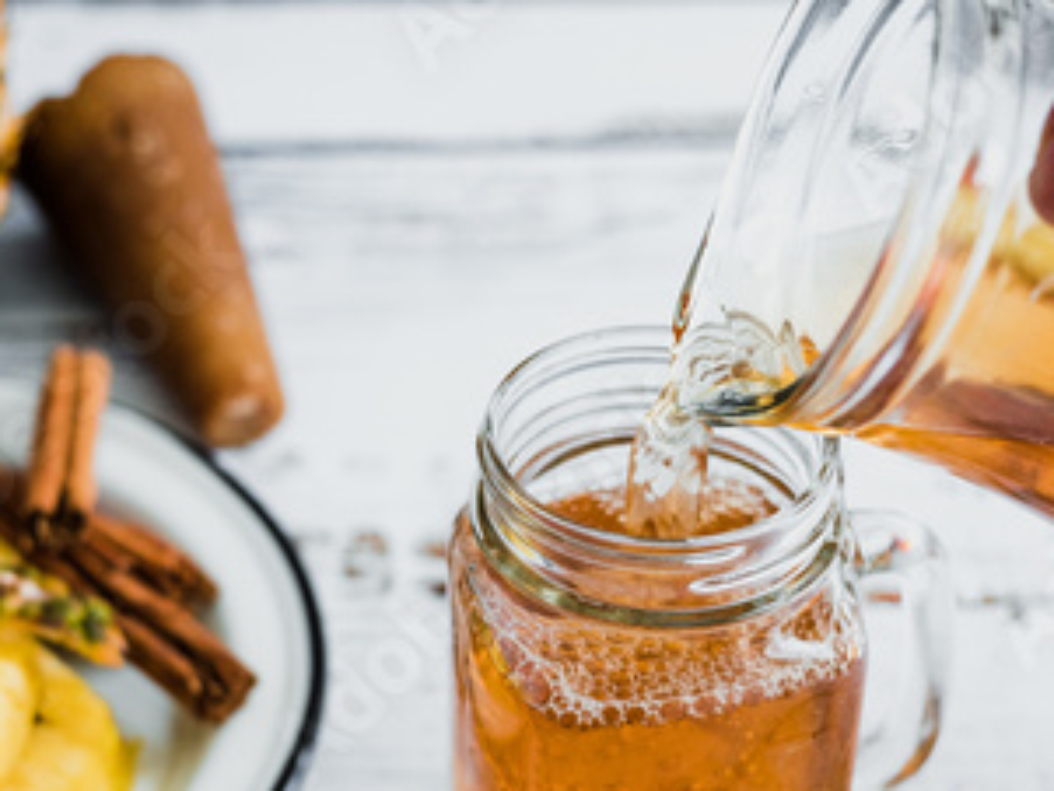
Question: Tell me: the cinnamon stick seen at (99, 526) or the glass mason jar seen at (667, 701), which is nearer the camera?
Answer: The closer one is the glass mason jar.

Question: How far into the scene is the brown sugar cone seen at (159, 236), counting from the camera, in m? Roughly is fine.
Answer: Maybe 0.69m.

